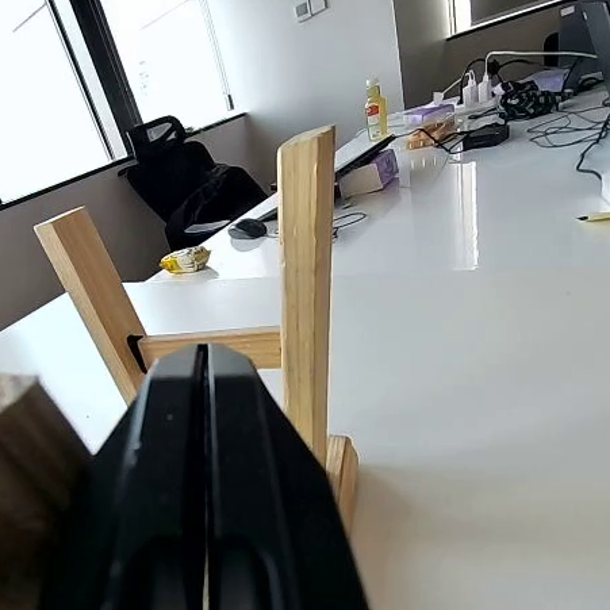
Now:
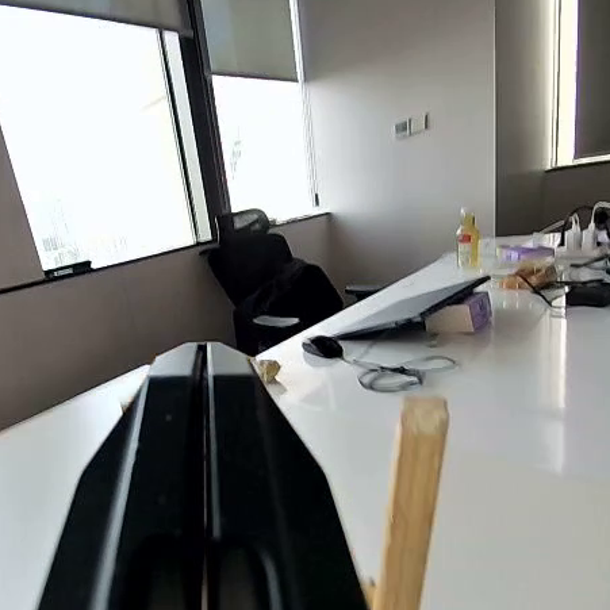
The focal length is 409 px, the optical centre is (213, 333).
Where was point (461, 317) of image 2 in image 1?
[371, 176]
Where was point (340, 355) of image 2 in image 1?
[264, 233]
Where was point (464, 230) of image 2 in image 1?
[371, 102]
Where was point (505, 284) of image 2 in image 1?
[411, 144]
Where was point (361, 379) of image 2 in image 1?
hidden
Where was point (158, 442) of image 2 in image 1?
on the gripper
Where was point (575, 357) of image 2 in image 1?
[470, 188]
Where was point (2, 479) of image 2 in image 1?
out of view
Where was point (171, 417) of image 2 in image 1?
on the gripper
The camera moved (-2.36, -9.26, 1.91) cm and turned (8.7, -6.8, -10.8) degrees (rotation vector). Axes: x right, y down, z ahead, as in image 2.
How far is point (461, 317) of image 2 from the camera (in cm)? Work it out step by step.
In image 1: (371, 176)
Lens distortion: small
With the camera's turn undone = (371, 176) rotated by (-8.7, 6.8, 10.8) degrees = (444, 274)
Disparity in y = 274 - 317 = -43 px
Pixels from centre = 274 - 333 = -59 px
Depth = (focal length * move down - pixels from centre * move ahead) / disparity = (409 * (-9.26) - (-59) * 1.91) / (-43) = (-3787.34 - (-112.69)) / (-43) = -3674.65 / (-43) = 85.5 cm
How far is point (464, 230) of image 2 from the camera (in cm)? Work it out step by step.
In image 1: (371, 102)
Lens distortion: small
With the camera's turn undone = (371, 102) rotated by (-8.7, 6.8, 10.8) degrees = (452, 204)
Disparity in y = 204 - 230 = -26 px
Pixels from centre = 204 - 333 = -129 px
Depth = (focal length * move down - pixels from centre * move ahead) / disparity = (409 * (-9.26) - (-129) * 1.91) / (-26) = (-3787.34 - (-246.39)) / (-26) = -3540.95 / (-26) = 136.2 cm
